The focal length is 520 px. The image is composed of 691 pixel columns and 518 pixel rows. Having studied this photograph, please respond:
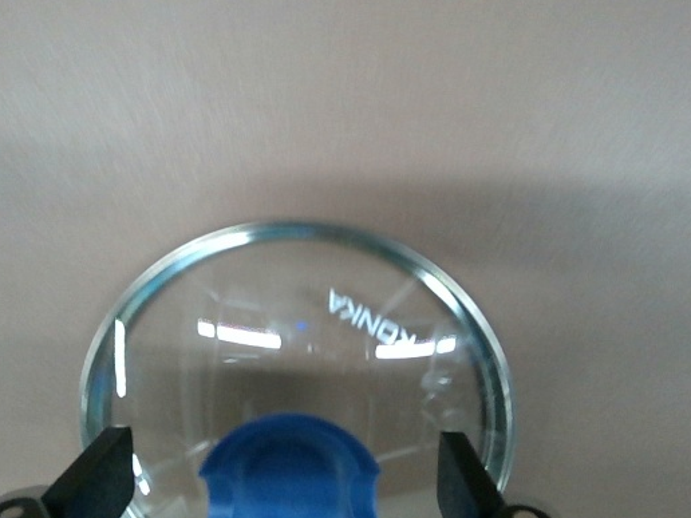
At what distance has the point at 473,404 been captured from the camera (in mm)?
210

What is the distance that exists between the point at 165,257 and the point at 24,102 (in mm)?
75

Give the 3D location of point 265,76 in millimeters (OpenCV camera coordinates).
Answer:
(-29, -65, 185)

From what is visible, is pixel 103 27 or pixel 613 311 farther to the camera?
pixel 613 311

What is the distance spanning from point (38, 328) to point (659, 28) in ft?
0.842

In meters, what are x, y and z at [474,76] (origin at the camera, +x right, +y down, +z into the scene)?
(0.046, -0.066, 0.190)

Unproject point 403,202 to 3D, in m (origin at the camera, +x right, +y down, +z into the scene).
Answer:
(0.021, -0.021, 0.196)

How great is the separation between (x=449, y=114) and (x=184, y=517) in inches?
7.64

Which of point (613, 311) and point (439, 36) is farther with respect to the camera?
point (613, 311)

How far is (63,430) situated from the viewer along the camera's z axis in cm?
20.4

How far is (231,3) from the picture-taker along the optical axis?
7.11 inches

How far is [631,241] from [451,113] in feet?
0.280

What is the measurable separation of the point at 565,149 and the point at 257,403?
0.153 meters

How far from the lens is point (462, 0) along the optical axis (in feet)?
0.606

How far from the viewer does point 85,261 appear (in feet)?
0.632

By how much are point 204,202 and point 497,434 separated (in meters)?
0.148

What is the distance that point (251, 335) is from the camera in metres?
0.201

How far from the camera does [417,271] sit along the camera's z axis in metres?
0.200

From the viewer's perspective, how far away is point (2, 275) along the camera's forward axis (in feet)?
0.630

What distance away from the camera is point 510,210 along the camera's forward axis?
198 millimetres
